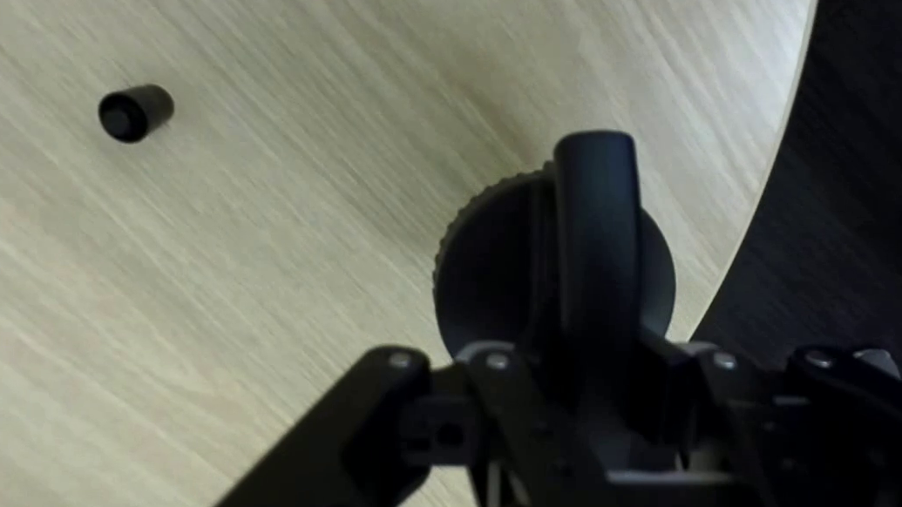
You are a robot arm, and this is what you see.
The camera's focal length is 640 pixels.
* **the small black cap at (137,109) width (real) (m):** 0.018
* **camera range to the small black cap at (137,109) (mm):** 225
